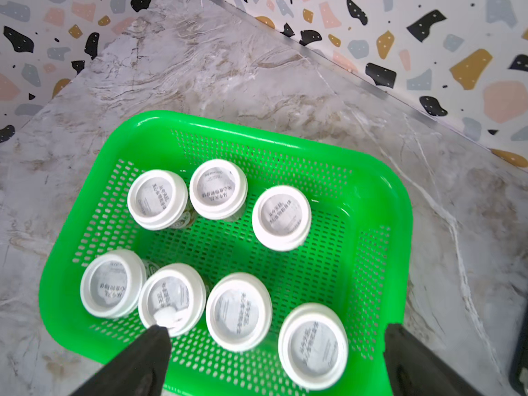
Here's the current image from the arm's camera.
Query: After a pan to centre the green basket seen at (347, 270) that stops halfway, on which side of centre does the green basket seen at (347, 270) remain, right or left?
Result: right
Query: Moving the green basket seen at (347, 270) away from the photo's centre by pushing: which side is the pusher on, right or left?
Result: left
